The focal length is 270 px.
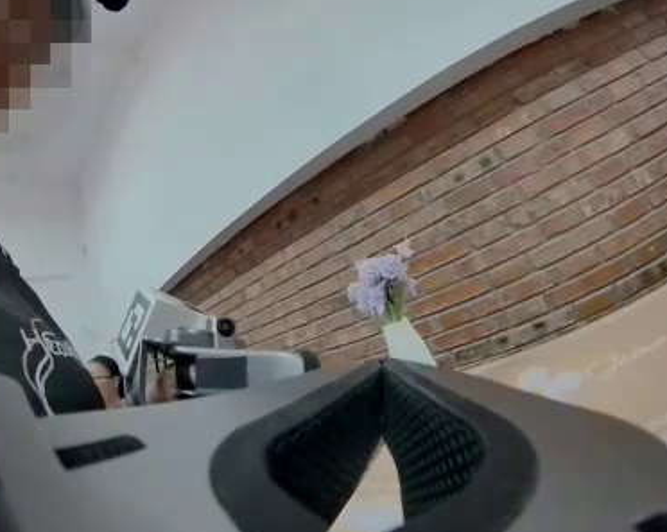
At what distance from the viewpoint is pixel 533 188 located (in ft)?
1.858

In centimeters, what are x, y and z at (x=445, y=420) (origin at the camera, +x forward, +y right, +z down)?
(7.4, 3.2, 4.8)

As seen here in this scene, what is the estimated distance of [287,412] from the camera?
0.247 feet

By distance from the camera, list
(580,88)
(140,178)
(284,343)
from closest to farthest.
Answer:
(580,88) → (284,343) → (140,178)

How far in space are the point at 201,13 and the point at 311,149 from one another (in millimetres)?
1166

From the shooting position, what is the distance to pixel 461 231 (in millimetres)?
690

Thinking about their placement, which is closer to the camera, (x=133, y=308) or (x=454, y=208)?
(x=133, y=308)

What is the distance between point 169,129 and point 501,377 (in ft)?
5.344

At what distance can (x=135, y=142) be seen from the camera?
56.65 inches

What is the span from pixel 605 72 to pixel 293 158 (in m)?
0.957

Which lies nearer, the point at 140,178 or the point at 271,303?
the point at 271,303

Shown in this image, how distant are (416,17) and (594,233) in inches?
29.81

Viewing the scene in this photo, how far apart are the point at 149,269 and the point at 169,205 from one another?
0.459 m

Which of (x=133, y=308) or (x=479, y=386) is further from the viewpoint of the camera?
(x=133, y=308)

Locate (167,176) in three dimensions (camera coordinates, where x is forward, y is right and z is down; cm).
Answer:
(121.3, -82.4, -41.0)

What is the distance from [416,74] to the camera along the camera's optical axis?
557 mm

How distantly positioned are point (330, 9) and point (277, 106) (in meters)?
0.368

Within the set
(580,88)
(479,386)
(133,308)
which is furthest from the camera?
(580,88)

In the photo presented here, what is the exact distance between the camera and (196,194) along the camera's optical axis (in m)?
1.091

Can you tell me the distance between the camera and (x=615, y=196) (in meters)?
0.449

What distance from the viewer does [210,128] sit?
39.10 inches

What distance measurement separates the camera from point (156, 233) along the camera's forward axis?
1344 millimetres

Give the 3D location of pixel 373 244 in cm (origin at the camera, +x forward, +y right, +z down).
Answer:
(84.3, 12.6, -6.6)
